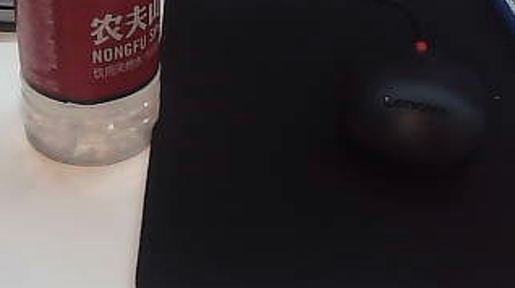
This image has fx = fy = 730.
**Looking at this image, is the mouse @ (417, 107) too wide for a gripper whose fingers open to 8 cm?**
no

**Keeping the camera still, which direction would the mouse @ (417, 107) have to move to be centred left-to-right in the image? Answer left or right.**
left

